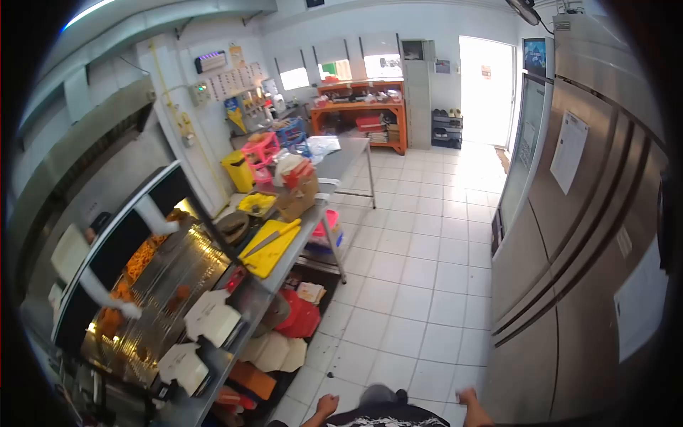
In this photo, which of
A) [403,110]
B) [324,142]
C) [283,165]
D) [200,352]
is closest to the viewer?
[200,352]

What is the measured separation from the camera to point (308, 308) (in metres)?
1.358

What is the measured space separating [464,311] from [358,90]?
349.0cm

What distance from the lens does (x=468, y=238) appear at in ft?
6.490

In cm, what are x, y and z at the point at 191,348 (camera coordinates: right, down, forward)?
(-63.2, 55.1, 63.6)

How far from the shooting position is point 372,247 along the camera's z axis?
2104mm

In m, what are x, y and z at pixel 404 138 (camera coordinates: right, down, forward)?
(1.007, -1.272, 3.176)

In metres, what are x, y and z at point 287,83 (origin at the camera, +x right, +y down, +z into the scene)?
(-1.065, -2.708, 3.644)

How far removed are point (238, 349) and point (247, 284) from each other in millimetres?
336

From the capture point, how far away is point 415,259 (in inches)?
77.37

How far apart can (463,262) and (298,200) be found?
1592 mm

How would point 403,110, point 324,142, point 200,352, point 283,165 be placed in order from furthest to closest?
point 403,110
point 324,142
point 283,165
point 200,352

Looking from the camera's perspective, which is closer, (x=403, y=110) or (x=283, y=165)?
(x=283, y=165)

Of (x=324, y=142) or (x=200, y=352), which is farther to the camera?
(x=324, y=142)

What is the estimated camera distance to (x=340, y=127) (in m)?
3.564

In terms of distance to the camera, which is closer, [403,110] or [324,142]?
[324,142]

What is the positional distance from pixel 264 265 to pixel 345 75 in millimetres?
5485

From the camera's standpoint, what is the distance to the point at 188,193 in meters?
2.706

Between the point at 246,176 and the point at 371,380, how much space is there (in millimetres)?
3061

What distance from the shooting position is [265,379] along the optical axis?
1081 millimetres

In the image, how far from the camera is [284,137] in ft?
5.483

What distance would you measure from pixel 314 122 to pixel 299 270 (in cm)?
296.6

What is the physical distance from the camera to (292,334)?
4.053ft
